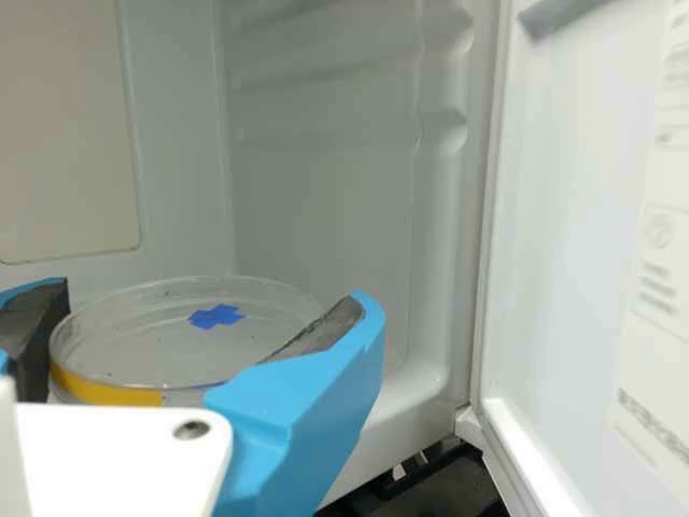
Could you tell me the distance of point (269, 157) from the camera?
36.8 centimetres

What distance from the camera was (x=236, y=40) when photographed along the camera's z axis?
1.225 feet

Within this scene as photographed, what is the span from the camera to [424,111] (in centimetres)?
24.8

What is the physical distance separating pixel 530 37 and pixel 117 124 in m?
0.292

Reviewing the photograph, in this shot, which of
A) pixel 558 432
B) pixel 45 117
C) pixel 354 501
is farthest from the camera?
pixel 45 117

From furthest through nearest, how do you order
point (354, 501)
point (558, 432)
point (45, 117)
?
1. point (45, 117)
2. point (354, 501)
3. point (558, 432)

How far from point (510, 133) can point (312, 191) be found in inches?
6.09

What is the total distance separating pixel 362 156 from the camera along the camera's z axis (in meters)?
0.291

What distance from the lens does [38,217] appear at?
336 mm

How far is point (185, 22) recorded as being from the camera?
0.370 metres

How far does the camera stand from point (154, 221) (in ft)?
1.278

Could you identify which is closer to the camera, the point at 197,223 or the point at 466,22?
the point at 466,22

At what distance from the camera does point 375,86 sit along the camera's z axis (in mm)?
273

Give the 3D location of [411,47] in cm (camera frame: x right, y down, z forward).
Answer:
(3.3, -11.1, 25.0)

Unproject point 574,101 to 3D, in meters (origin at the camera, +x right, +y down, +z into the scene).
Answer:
(0.083, -0.058, 0.175)

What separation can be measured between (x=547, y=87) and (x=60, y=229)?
33.2cm

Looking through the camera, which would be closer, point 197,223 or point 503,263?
point 503,263

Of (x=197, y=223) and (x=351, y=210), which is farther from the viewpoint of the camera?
(x=197, y=223)

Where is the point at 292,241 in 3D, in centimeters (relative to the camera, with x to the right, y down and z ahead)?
(-4.4, -1.3, 36.0)

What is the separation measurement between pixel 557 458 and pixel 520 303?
66mm

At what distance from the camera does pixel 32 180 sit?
1.082 ft

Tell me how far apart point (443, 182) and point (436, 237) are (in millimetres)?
29

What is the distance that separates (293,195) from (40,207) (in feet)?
0.582
